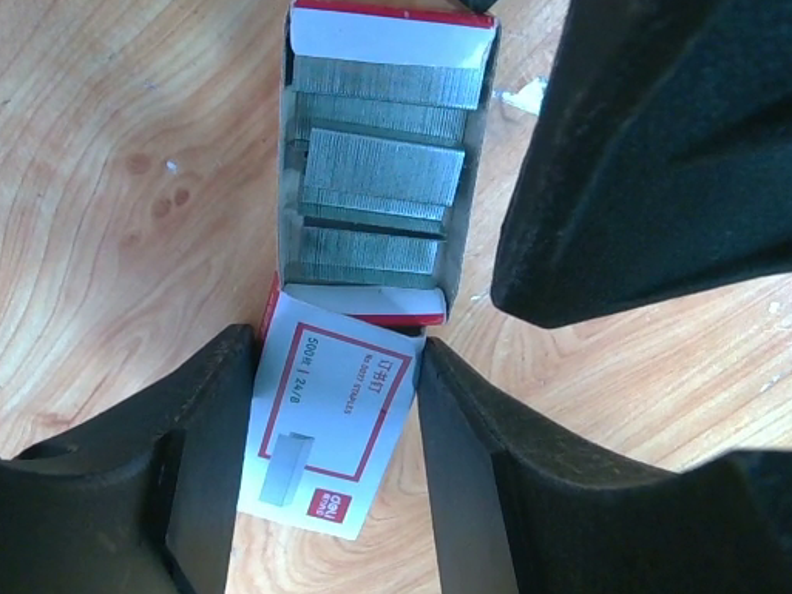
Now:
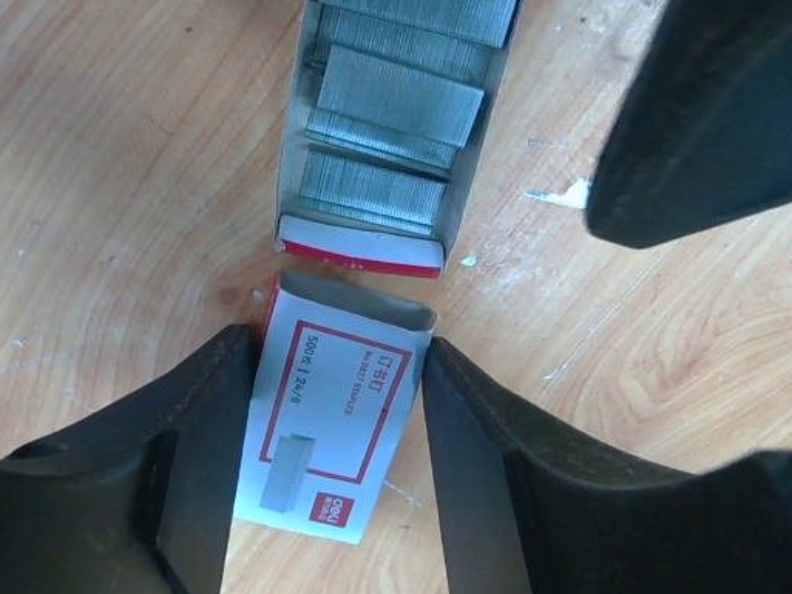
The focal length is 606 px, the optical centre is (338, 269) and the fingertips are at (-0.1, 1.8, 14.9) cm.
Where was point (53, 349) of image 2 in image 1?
out of view
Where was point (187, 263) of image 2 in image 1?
[94, 118]
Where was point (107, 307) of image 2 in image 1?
out of view
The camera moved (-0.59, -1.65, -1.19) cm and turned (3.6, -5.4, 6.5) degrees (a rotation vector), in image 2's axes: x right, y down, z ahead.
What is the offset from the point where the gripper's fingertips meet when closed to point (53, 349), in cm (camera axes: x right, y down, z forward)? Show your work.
Same point in image 1: out of view, so can't triangulate
Estimated depth ≈ 15.3 cm
Right of the camera = (x − centre x) × depth ÷ focal length = (53 − 338) × 15.3 ÷ 606 = -7.2 cm
Down from the camera = (y − centre y) × depth ÷ focal length = (349 − 269) × 15.3 ÷ 606 = 2.0 cm
Offset = (right, down, depth) − fingertips = (-7.2, 2.0, 15.3) − (-0.1, 1.8, 14.9) = (-7.1, 0.2, 0.4) cm
Between the fingers? no
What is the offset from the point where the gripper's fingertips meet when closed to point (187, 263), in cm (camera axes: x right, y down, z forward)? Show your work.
Same point in image 1: (94, 118)
Lens distortion: small
Corrected for the turn = (94, 118) rotated by (-3.6, 5.4, -6.5) degrees = (148, 186)
Disparity in y = 186 − 263 = -77 px
Pixels from centre = 186 − 269 = -83 px
Depth = (focal length × move down − pixels from centre × move ahead) ÷ disparity = (606 × (-1.65) − (-83) × (-1.19)) ÷ (-77) = (-999.9 − 98.77) ÷ (-77) = -1098.67 ÷ (-77) = 14.3 cm
Right of the camera = (x − centre x) × depth ÷ focal length = (187 − 338) × 14.3 ÷ 606 = -3.6 cm
Down from the camera = (y − centre y) × depth ÷ focal length = (263 − 269) × 14.3 ÷ 606 = -0.1 cm
Offset = (right, down, depth) − fingertips = (-3.6, -0.1, 14.3) − (-0.1, 1.8, 14.9) = (-3.5, -1.9, -0.6) cm
Between the fingers? maybe
